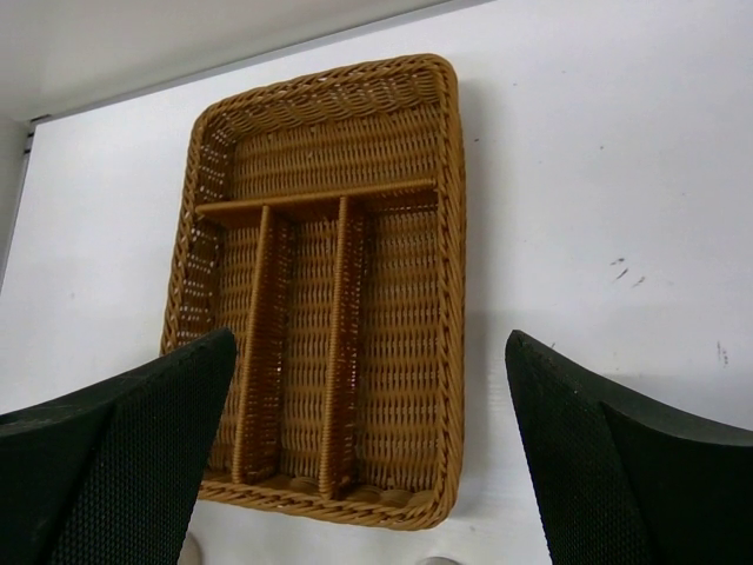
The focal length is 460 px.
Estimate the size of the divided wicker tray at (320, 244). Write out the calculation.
Physical span ≈ 40.0 cm
Opposite edges: (310, 516), (315, 74)
Apparent span = sqrt((315 - 310)^2 + (516 - 74)^2) = 442 px
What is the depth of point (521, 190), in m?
0.419
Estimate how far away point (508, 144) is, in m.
0.433
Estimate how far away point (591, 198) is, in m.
0.395
